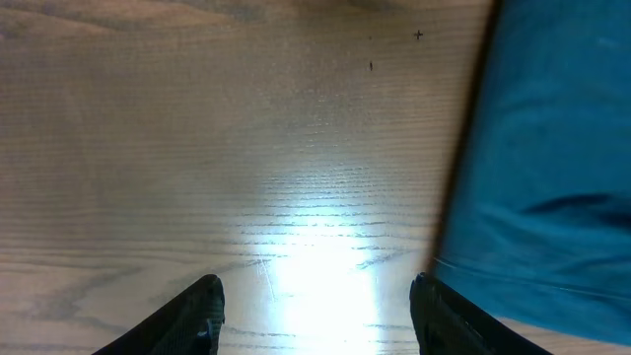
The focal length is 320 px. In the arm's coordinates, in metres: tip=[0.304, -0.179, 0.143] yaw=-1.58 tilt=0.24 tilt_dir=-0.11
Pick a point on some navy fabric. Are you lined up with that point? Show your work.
Navy fabric: pixel (533, 259)
Where the gripper would land: (312, 179)
Offset right in the image ≈ 0.176 m
Offset up in the image ≈ -0.063 m
Image right, in the arm's axes = (cos(yaw), sin(yaw)) = (cos(-1.58), sin(-1.58)) = (-0.009, -1.000)
Image up, in the arm's axes = (-sin(yaw), cos(yaw)) = (1.000, -0.009)
Move = offset right * image right + offset up * image up = 0.176 * (-0.009, -1.000) + (-0.063) * (1.000, -0.009) = (-0.065, -0.175) m
New position = tip + move = (0.304, -0.179) + (-0.065, -0.175) = (0.239, -0.354) m
Length of the move = sqrt((-0.065)^2 + (-0.175)^2) = 0.187 m
Lined up (within 0.02 m)? 0.187 >= 0.02, so no
